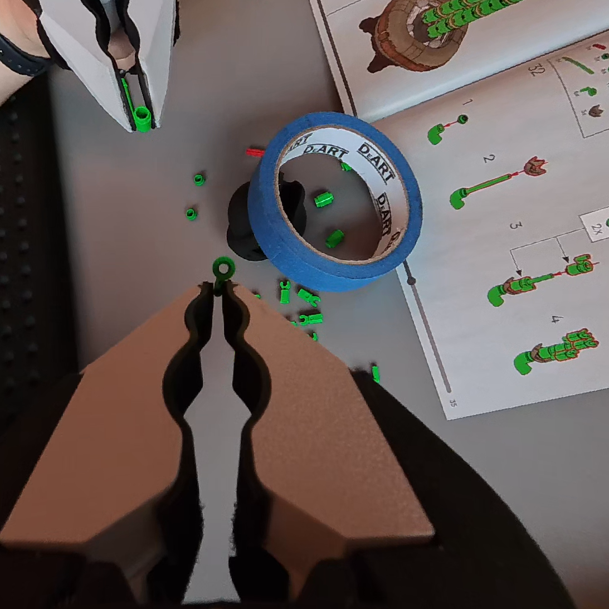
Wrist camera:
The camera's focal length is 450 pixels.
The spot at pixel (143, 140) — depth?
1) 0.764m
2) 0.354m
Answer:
2) 0.354m
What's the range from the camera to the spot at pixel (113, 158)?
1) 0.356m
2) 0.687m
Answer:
1) 0.356m
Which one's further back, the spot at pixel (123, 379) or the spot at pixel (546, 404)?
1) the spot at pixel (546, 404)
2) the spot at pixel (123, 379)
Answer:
1) the spot at pixel (546, 404)
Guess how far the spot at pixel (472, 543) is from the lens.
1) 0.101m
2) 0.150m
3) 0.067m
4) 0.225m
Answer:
3) 0.067m
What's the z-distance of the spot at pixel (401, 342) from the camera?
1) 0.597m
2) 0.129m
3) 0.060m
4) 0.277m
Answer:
4) 0.277m
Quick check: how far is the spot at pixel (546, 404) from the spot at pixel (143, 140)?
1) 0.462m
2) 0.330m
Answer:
2) 0.330m
